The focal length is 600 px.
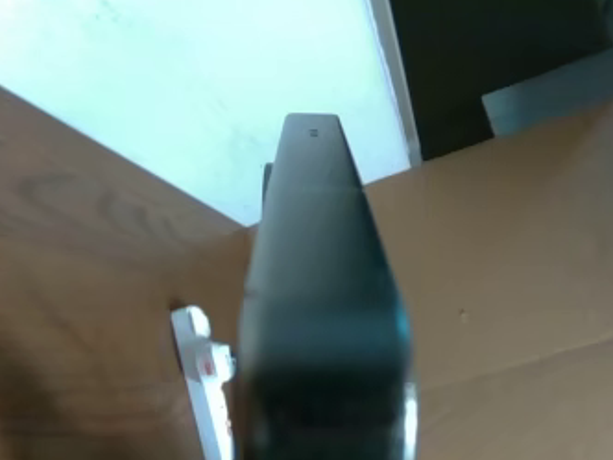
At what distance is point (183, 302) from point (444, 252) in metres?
0.511

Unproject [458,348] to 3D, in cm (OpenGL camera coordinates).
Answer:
(27.6, -21.4, -107.4)

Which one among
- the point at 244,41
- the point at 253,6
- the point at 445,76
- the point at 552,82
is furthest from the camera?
the point at 552,82

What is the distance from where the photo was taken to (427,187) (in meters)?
1.145

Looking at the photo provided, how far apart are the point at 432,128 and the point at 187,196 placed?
0.487 meters

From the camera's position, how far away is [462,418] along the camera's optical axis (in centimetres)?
105.1

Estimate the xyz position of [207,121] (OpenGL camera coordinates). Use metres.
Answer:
(-0.126, 0.137, -0.775)

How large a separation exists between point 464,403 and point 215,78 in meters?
0.718

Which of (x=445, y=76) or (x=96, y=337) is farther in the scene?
(x=445, y=76)

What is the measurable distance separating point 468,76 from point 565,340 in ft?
1.580

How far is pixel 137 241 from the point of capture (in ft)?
2.495

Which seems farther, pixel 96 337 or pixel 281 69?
pixel 281 69

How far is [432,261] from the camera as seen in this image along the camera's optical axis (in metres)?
1.114

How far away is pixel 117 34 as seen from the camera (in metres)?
0.565

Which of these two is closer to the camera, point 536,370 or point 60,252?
point 60,252

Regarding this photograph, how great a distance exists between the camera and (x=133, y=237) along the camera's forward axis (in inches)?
29.64

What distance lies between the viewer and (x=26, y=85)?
598mm

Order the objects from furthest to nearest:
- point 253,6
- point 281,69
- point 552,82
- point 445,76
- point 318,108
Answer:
1. point 552,82
2. point 445,76
3. point 318,108
4. point 281,69
5. point 253,6

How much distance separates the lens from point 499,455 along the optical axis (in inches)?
40.27

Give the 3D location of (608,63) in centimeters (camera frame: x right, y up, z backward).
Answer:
(54.0, 29.6, -108.8)

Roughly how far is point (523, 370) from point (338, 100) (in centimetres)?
57.8

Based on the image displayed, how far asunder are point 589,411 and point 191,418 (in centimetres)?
68.0

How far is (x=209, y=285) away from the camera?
955mm
